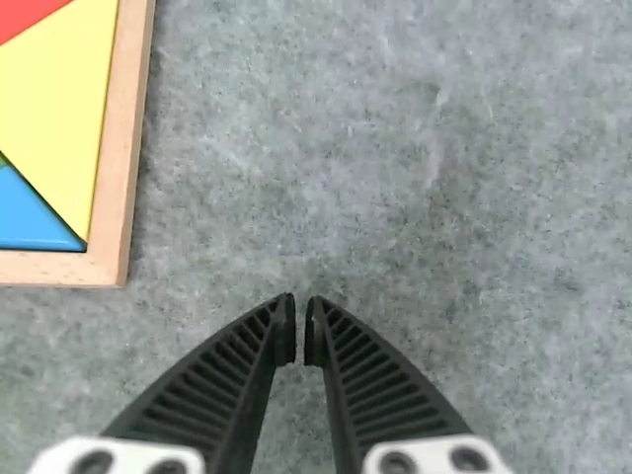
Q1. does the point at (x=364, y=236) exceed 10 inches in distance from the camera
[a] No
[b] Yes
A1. [a] No

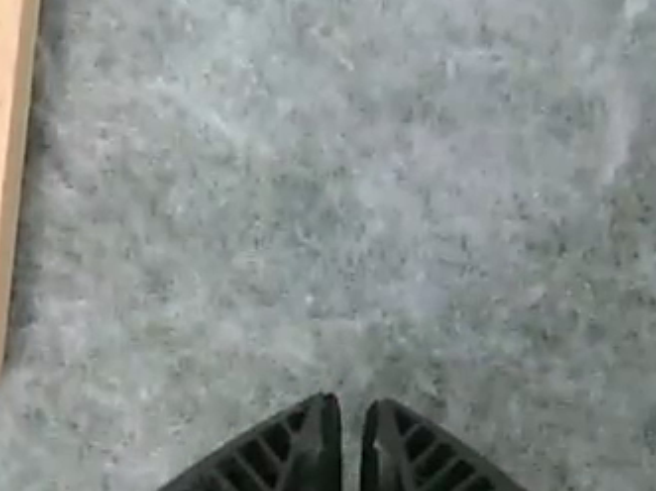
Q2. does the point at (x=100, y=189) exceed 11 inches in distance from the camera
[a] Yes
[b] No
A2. [b] No

